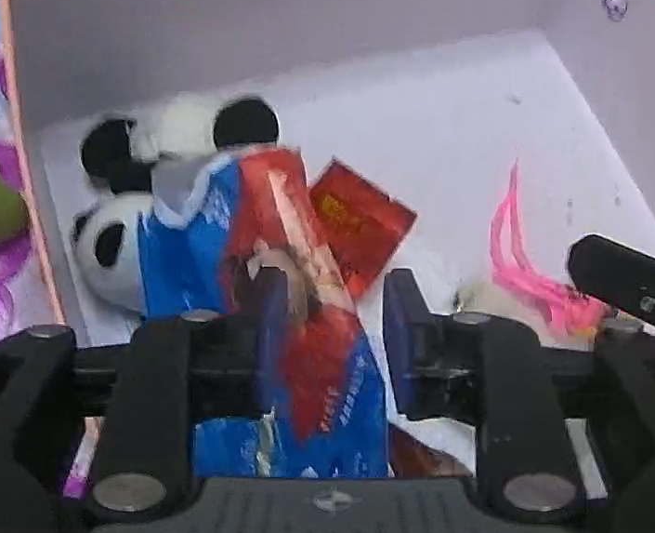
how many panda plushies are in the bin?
There is one panda plush.
Could you tell me how far apart the red envelope near (362, 219) and the panda plush near (116, 233) really are in inches? Just the number.
4.2
Does the gap between the lens and the red envelope near (362, 219) exceed 8 inches?
yep
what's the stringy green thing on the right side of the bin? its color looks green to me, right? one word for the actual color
Pink
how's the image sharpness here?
Somewhat soft and grainy
